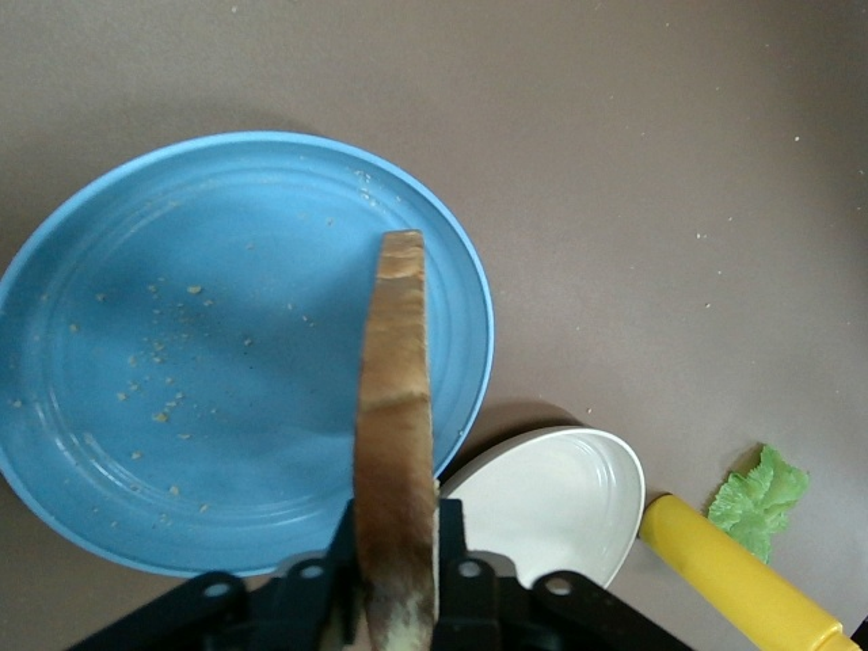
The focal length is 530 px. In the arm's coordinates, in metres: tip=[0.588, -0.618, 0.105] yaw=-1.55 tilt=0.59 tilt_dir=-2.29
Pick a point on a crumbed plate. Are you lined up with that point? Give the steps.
Crumbed plate: pixel (163, 366)
Where the gripper would land: (320, 381)
Gap right in the image ≈ -0.061 m
Gap up in the image ≈ 0.024 m
Image right, in the arm's axes = (cos(yaw), sin(yaw)) = (cos(-1.55), sin(-1.55)) = (0.021, -1.000)
Image up, in the arm's axes = (-sin(yaw), cos(yaw)) = (1.000, 0.021)
Move = gap right · image right + gap up · image up = -0.061 · (0.021, -1.000) + 0.024 · (1.000, 0.021) = (0.023, 0.062) m
Goal = tip + move = (0.588, -0.618) + (0.023, 0.062) = (0.611, -0.556) m
Length of the move = √(0.023² + 0.062²) = 0.066 m
Lined up (within 0.02 m)? 0.066 ≥ 0.02, so no
